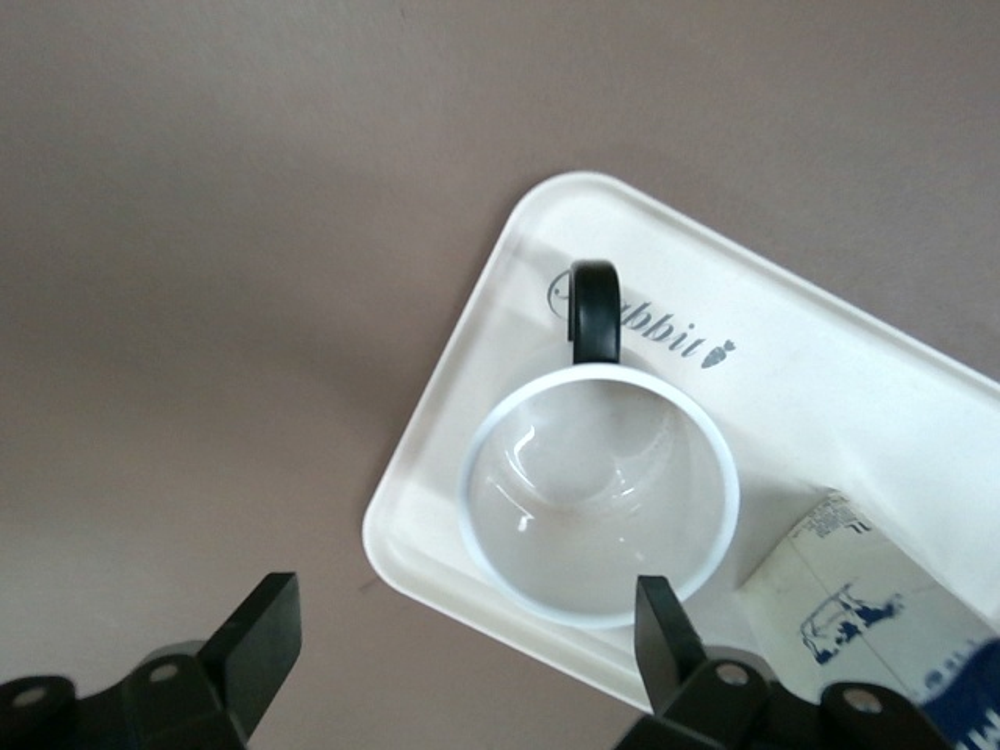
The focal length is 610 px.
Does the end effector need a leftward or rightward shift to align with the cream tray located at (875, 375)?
right
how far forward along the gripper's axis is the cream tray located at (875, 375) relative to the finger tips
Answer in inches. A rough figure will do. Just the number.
4
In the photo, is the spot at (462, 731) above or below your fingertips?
below
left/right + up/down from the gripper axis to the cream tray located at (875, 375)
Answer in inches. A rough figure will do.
right by 7, up by 2
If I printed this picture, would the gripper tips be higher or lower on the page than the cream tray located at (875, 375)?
lower
